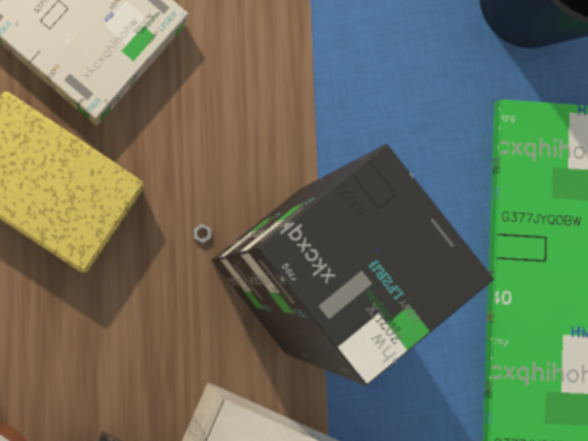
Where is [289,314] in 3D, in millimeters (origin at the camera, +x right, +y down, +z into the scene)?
(-2, 43, 440)

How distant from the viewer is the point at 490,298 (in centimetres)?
59.7

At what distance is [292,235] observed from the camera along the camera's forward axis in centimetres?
39.1

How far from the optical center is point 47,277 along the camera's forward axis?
0.552 meters

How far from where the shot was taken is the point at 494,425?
58.6cm

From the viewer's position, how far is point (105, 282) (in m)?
0.558

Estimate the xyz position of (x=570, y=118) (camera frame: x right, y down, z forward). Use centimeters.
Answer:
(16.7, -6.2, 60.8)

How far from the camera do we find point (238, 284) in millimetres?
534

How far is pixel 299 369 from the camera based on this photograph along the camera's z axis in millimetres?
576

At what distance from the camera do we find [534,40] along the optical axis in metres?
0.586

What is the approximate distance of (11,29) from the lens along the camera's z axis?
0.533 metres
